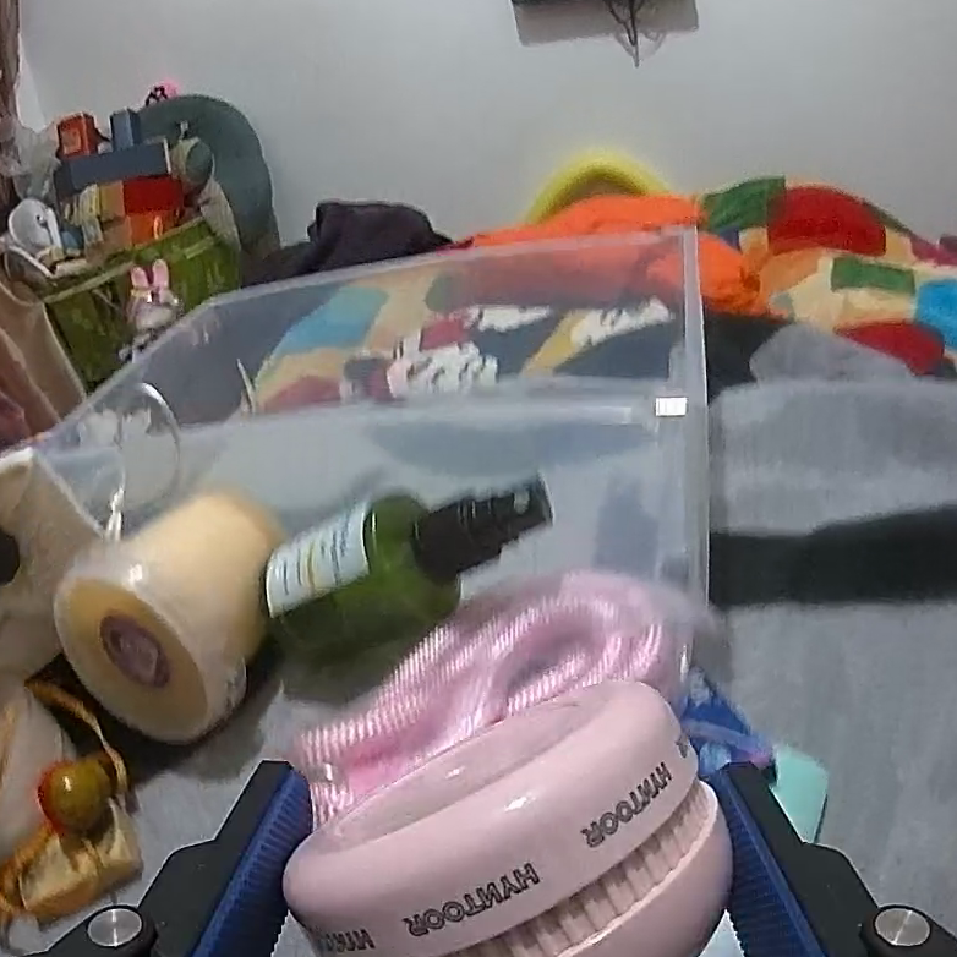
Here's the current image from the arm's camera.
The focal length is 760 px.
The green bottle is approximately 1.6 inches in width.
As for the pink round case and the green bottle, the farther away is the green bottle.
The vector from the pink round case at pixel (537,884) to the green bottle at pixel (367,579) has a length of 5.7 inches.
